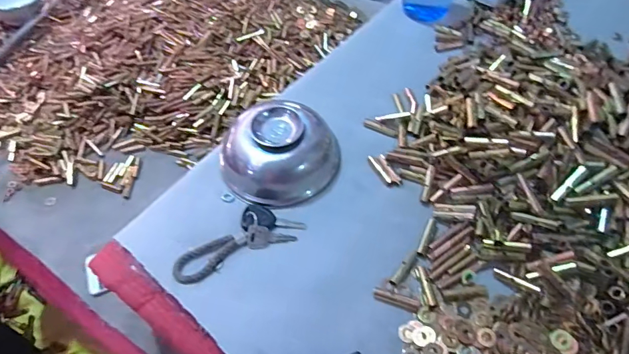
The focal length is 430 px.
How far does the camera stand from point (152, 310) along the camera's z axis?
0.43m

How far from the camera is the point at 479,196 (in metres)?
0.45

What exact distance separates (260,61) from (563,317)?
688 mm

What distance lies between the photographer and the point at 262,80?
82.1 cm

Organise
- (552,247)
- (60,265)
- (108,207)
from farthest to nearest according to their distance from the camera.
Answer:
(108,207) > (60,265) > (552,247)

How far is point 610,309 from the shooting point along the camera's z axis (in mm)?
371

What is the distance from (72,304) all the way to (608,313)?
2.219 feet

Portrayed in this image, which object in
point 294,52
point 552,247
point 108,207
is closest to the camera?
point 552,247

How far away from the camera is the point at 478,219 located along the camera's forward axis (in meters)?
0.45

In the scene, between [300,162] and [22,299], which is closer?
[300,162]

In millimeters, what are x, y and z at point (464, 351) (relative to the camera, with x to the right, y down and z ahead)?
(133, 155, 382)

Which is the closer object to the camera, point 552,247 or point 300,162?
point 552,247

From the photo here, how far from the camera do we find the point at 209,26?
0.95 metres

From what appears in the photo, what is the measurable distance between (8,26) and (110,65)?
0.39 metres

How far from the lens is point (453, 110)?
49.7cm

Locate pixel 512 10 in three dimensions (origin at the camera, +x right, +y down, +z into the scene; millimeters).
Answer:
(300, -253, 651)

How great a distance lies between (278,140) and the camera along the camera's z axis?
0.48 meters

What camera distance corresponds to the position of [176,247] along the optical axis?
17.50 inches

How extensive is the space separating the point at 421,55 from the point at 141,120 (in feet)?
1.76

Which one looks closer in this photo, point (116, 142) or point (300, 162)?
point (300, 162)

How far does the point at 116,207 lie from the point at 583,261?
692mm

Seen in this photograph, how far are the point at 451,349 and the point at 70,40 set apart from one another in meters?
0.99

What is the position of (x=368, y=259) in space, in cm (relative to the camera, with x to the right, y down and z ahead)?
(5.5, 8.5, 44.0)
